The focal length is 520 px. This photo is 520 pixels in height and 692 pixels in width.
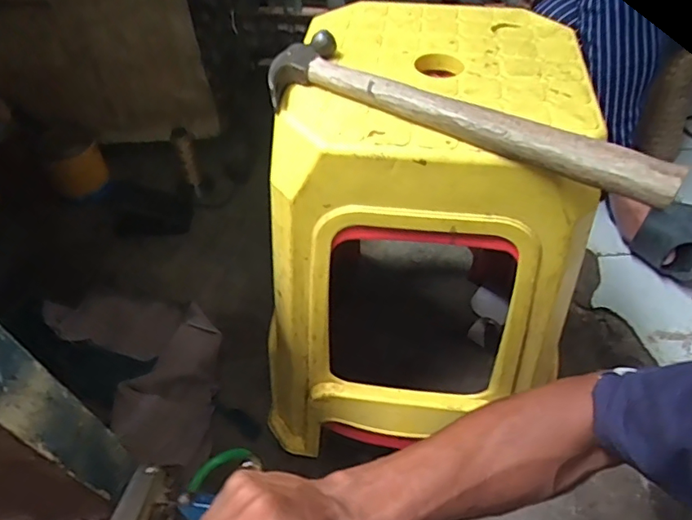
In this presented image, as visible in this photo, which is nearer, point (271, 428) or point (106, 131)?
point (271, 428)

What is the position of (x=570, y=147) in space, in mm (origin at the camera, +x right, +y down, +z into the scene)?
(148, -74, 345)

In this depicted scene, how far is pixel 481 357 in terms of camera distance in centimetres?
82.6

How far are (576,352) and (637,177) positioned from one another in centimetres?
52.9

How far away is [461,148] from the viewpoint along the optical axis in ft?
1.265

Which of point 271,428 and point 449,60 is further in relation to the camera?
point 271,428

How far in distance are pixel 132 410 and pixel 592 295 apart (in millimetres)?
710

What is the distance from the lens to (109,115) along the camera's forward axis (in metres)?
1.035

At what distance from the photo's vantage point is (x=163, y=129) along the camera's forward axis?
1.068 m

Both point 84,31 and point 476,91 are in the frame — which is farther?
point 84,31

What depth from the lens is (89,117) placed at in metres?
1.029

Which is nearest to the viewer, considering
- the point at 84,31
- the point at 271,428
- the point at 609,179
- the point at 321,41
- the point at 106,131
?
the point at 609,179

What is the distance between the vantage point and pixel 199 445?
692 mm

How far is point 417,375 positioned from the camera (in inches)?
33.59

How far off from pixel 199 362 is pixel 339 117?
1.572 feet

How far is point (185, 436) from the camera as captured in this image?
689 mm

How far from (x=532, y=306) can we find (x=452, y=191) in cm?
14.4

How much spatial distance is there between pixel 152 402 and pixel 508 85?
570 millimetres

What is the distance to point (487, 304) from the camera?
0.869m

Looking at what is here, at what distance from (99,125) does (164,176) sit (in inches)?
6.15

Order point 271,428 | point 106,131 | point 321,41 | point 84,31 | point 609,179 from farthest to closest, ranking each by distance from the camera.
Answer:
1. point 106,131
2. point 84,31
3. point 271,428
4. point 321,41
5. point 609,179

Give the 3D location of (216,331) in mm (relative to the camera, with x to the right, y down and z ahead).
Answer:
(-200, 111, 813)

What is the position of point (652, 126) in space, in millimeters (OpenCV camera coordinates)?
(556, -243, 949)
